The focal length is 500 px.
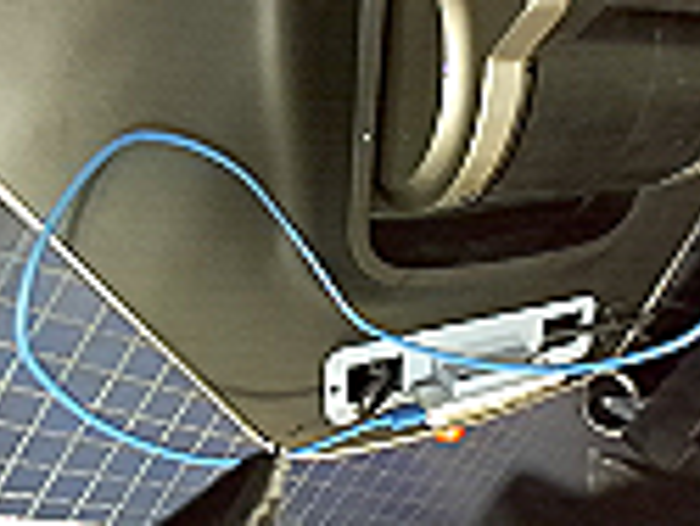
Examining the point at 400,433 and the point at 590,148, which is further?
the point at 400,433

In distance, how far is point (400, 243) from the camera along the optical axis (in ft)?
0.993

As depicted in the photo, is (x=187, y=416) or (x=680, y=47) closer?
(x=680, y=47)

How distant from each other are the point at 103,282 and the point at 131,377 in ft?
1.407

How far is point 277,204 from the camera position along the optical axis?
0.262 metres

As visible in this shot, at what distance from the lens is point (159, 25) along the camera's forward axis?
0.727 ft

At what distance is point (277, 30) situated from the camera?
0.236 metres

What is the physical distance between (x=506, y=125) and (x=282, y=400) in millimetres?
203

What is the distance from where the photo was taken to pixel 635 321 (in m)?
0.397

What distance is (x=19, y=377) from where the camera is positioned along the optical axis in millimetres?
561

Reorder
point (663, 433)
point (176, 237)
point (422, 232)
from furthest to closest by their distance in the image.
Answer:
point (663, 433)
point (422, 232)
point (176, 237)

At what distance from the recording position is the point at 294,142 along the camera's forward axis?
25.2cm

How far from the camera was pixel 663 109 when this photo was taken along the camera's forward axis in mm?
217

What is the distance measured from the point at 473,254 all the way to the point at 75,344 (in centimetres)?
48.8

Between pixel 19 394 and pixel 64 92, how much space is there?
19.34 inches

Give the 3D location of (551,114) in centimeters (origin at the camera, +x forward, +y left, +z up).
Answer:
(19.5, -7.8, 5.8)

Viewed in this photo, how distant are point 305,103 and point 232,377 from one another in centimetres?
15.6

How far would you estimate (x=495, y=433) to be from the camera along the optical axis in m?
0.977

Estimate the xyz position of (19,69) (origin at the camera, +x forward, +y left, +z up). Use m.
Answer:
(0.205, 0.135, 0.079)

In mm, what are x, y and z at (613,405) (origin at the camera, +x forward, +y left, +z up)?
(1011, -540, -293)

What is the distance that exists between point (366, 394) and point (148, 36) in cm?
22.3

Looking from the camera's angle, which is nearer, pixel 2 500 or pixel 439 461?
pixel 2 500

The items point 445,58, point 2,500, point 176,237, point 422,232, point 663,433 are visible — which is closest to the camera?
point 445,58
